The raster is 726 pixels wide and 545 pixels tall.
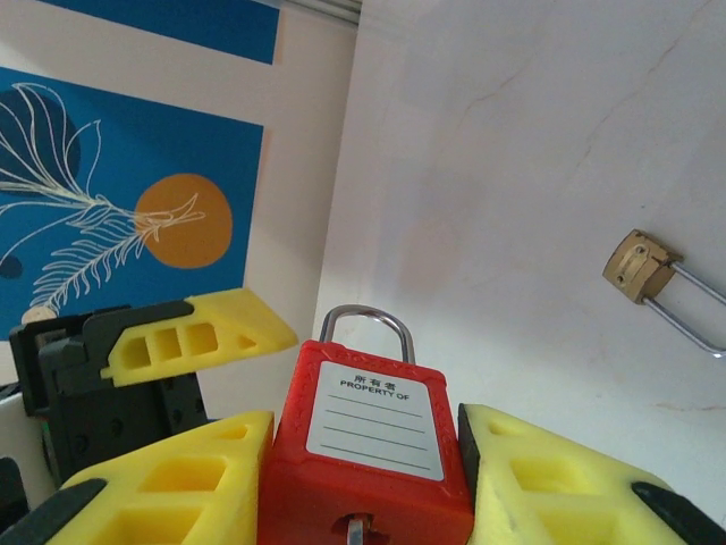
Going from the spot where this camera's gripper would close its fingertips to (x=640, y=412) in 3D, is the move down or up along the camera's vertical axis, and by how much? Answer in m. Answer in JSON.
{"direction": "down", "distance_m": 0.037}

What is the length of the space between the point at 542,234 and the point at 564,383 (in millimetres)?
98

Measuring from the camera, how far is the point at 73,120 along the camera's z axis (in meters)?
0.693

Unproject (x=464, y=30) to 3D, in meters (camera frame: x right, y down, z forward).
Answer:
(0.100, -0.234, 0.427)

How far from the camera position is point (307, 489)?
0.076 meters

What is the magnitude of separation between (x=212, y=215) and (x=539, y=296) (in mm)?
619

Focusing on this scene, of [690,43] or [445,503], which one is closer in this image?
[445,503]

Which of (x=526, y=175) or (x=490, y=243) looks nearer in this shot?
(x=526, y=175)

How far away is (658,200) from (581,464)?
20.8 cm

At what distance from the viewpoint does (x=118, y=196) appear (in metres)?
0.723

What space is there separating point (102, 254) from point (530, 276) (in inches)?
26.87

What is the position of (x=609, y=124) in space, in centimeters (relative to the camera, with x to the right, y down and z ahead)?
(14.6, -8.7, 25.9)

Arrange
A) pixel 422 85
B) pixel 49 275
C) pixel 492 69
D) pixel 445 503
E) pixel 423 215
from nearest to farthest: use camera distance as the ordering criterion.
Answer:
pixel 445 503
pixel 492 69
pixel 423 215
pixel 422 85
pixel 49 275

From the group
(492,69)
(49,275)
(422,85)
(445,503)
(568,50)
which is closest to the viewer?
(445,503)

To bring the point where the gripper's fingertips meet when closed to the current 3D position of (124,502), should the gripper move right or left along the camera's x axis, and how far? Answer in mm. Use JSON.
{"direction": "left", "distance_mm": 33}

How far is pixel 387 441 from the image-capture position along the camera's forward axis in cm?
8.6

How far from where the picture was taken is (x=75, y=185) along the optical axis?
2.304 ft

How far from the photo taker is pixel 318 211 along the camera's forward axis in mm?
833

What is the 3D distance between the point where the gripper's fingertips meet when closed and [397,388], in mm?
12

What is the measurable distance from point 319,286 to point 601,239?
1.940 ft

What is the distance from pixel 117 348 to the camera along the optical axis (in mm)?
154

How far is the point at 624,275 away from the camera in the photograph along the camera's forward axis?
0.225 m

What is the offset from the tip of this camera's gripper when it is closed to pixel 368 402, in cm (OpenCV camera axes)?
(0.0, -0.6, 0.1)

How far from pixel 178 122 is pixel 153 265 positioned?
9.59 inches

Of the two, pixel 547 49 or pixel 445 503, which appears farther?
pixel 547 49

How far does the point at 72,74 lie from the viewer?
68.7cm

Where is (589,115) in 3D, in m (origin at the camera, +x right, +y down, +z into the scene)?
(0.141, -0.097, 0.273)
